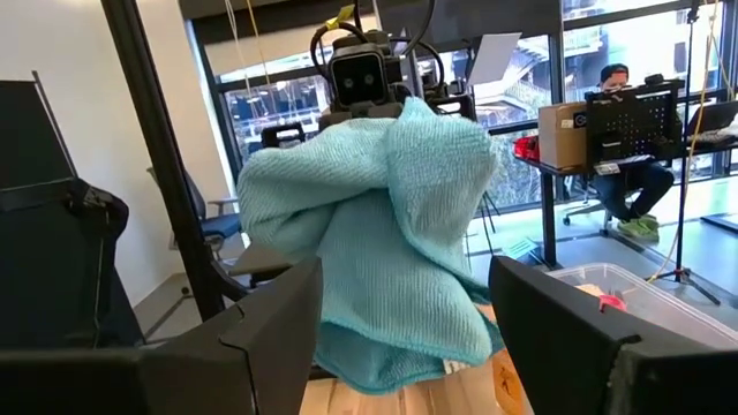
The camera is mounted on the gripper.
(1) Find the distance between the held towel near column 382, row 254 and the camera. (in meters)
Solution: 0.164 meters
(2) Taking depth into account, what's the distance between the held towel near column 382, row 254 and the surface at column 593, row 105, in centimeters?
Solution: 232.1 centimeters
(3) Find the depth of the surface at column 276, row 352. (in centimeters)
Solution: 6.9 centimeters
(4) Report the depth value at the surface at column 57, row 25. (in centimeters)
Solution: 253.9 centimeters
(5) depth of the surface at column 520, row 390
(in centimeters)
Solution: 50.3 centimeters
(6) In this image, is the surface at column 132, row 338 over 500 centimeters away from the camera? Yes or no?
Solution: no
